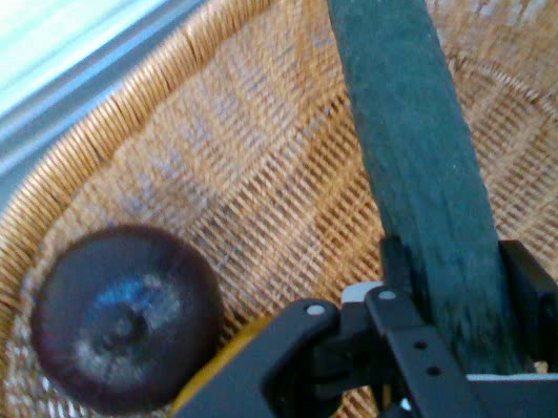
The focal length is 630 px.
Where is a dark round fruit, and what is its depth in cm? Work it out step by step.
Location: (123, 314)
Edge pixels: (60, 256), (190, 377)
Apparent size = sqrt((190 - 60)^2 + (377 - 256)^2) = 178 px
True size: about 7.6 cm
Depth = focal length * true size / apparent size = 630 * 7.6 / 178 = 26.9 cm
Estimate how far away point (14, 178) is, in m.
0.396
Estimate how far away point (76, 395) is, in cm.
26.4
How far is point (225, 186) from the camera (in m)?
0.351
